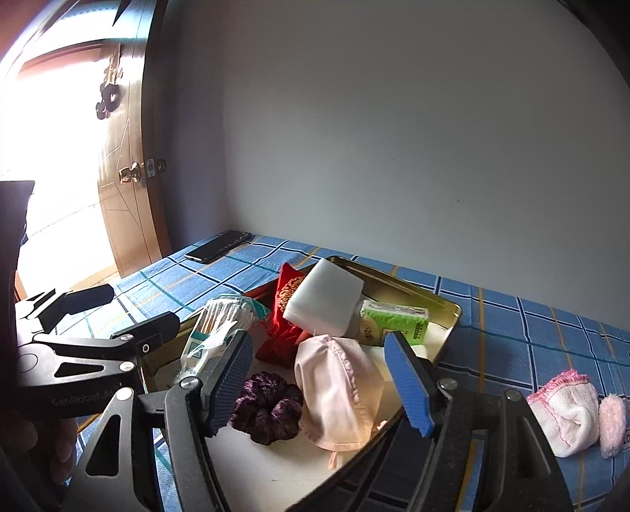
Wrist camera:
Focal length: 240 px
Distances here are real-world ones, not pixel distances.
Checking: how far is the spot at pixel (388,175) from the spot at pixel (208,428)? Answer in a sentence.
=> Going straight from the spot at pixel (388,175) to the spot at pixel (208,428) covers 15.7 inches.
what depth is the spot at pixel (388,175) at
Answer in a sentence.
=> The depth at the spot at pixel (388,175) is 14.4 inches.
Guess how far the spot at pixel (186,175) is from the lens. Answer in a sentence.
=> The spot at pixel (186,175) is at a depth of 24.8 inches.
